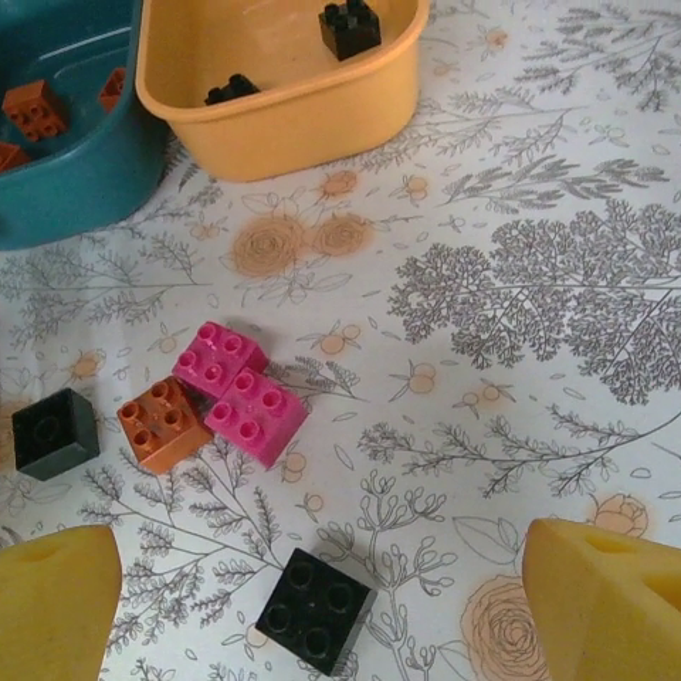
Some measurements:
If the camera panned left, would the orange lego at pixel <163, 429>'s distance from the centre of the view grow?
No
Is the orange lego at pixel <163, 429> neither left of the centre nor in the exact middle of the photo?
No
